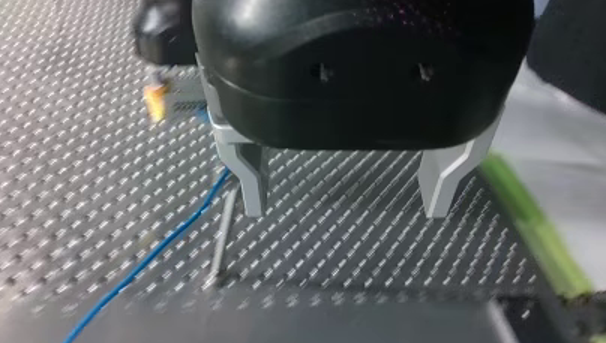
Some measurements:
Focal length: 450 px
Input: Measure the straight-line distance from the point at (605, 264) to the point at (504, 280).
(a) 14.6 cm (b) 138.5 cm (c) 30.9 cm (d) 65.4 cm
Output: a
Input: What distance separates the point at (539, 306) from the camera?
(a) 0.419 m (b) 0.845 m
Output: a
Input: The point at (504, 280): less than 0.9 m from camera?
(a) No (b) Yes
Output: b
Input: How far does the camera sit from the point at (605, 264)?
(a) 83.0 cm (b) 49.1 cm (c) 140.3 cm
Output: b
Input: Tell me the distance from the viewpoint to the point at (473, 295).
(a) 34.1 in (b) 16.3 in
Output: b
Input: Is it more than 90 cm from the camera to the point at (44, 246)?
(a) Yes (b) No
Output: b
